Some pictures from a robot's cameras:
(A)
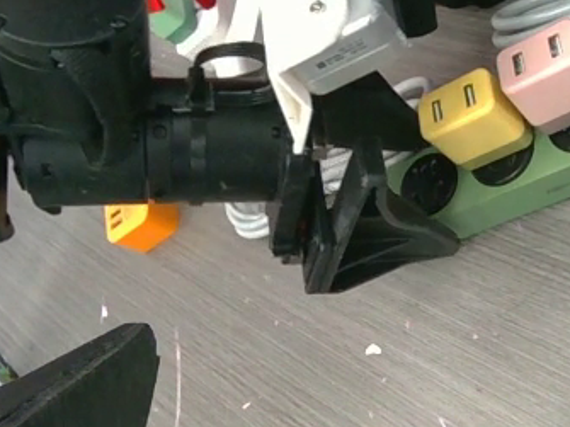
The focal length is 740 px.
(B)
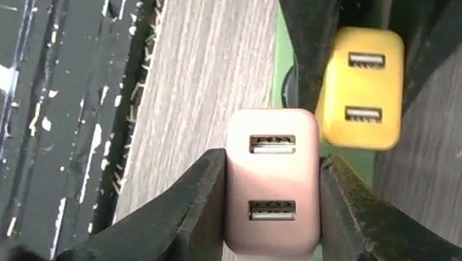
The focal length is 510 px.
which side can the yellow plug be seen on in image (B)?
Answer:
right
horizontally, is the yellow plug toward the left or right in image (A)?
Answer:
right
